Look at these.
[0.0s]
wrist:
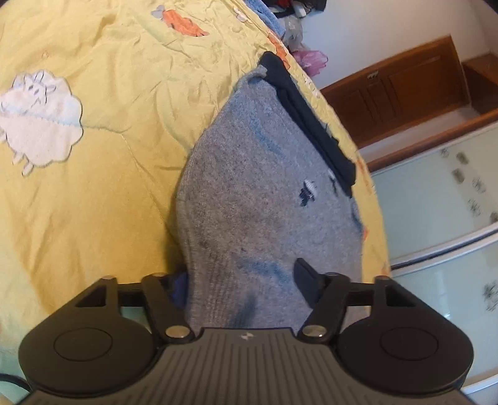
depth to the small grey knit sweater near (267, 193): 0.24m
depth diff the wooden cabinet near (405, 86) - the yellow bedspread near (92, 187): 1.77m
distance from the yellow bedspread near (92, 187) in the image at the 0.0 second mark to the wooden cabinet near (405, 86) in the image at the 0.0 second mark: 2.89m
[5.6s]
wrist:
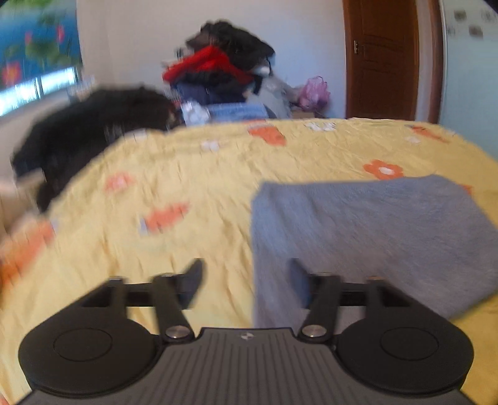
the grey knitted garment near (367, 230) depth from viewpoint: 0.28m
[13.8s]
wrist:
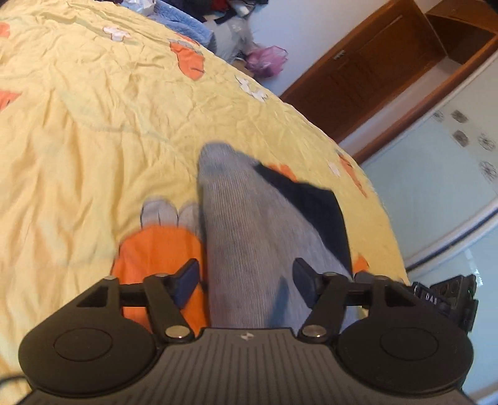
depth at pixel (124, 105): 0.22m
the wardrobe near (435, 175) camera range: 0.91m
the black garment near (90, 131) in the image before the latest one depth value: 0.64m
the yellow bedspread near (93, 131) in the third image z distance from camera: 0.18m
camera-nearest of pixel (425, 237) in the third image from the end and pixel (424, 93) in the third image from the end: pixel (425, 237) in the third image from the end
